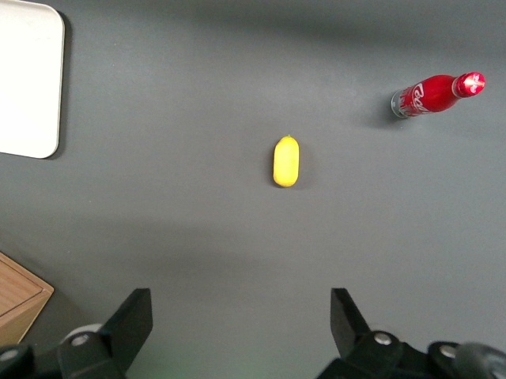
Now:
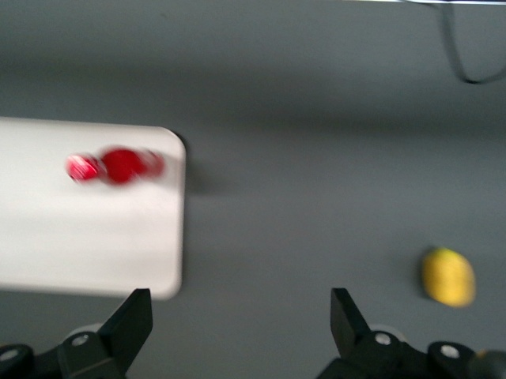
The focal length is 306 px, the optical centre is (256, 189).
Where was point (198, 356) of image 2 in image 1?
[73, 220]
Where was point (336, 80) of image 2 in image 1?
out of view
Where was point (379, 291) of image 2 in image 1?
[234, 176]
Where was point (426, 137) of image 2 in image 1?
[283, 35]
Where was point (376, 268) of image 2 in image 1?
[232, 154]
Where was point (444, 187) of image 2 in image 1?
[297, 84]
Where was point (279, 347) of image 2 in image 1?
[143, 219]
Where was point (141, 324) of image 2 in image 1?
on the gripper
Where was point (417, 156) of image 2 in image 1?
[273, 53]
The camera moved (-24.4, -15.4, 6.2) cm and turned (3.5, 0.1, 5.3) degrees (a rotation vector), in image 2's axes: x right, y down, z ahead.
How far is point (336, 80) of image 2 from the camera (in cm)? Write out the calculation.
In image 1: out of view, so can't triangulate
Estimated depth ≈ 46.6 cm
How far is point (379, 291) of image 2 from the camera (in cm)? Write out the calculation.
In image 1: (234, 176)
Lens distortion: small
Corrected for the turn = (234, 176) rotated by (-3.5, -0.1, -5.3) degrees = (233, 197)
Disparity in x = 233 − 379 = -146 px
Pixels from centre = 233 − 256 = -23 px
Depth = (focal length × move right − pixels from centre × move ahead) / disparity = (306 × (-24.4) − (-23) × 6.2) / (-146) = (-7466.4 − (-142.6)) / (-146) = -7323.8 / (-146) = 50.2 cm
